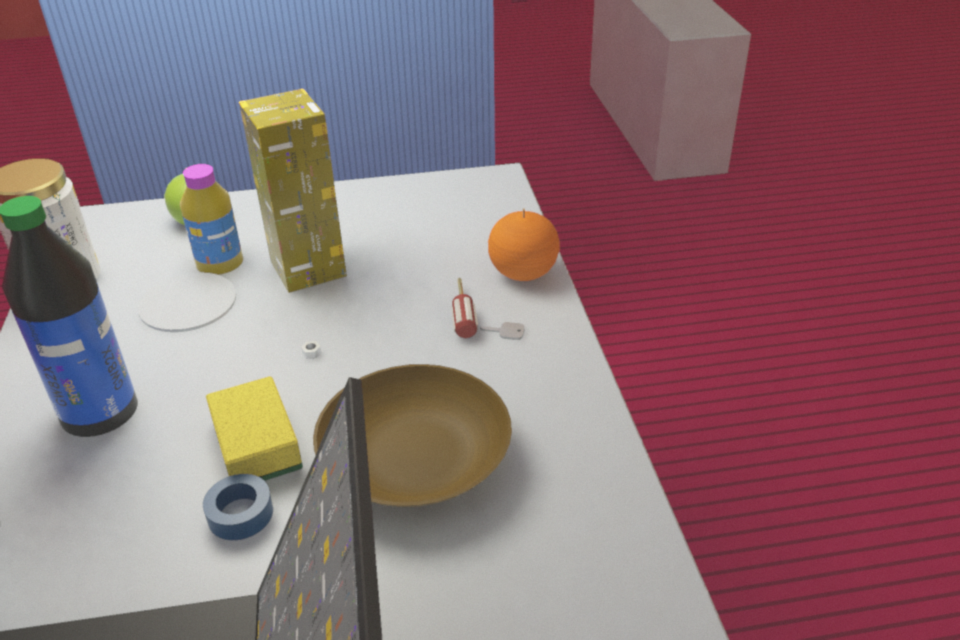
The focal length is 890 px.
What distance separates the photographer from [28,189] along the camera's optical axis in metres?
0.871

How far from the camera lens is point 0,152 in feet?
8.490

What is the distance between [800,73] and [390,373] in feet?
8.369

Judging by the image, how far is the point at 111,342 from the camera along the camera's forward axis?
2.492 ft

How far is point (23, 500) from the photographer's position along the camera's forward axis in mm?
728

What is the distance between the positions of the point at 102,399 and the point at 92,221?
0.385 metres

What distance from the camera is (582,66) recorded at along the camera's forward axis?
3.004m

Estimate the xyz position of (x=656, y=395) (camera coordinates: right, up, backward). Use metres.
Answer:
(0.340, -0.145, -1.718)

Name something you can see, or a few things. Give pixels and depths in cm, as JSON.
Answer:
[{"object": "screwdriver", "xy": [464, 314], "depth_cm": 87.5}, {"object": "sponge", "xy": [254, 430], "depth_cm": 73.9}]

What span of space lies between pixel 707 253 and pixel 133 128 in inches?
51.78

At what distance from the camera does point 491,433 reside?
754 mm

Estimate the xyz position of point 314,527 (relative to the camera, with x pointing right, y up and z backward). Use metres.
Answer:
(-0.097, -0.122, -0.524)

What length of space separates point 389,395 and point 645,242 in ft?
4.762

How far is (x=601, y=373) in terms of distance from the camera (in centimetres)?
83.7

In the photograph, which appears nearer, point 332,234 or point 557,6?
point 332,234

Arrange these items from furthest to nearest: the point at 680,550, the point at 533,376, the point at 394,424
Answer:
the point at 533,376 → the point at 394,424 → the point at 680,550

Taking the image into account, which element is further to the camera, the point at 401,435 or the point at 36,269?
the point at 401,435

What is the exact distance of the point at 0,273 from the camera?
2.094m
